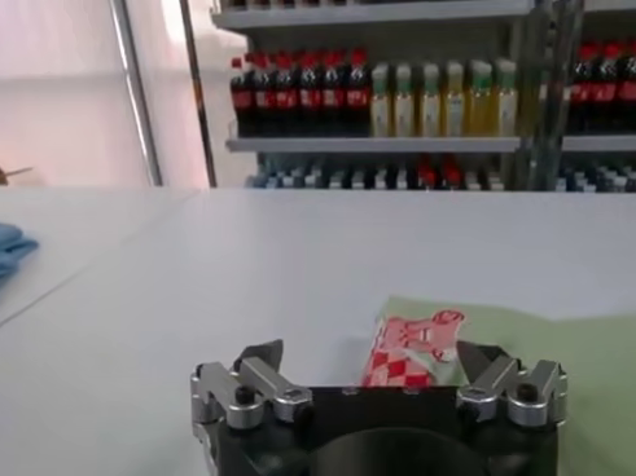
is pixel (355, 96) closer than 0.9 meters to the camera nope
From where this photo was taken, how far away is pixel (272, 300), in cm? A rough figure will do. 37 centimeters
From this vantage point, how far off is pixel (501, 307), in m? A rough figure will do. 0.34 meters
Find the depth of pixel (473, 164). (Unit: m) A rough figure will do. 1.43 meters
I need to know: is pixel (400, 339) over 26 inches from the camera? nope
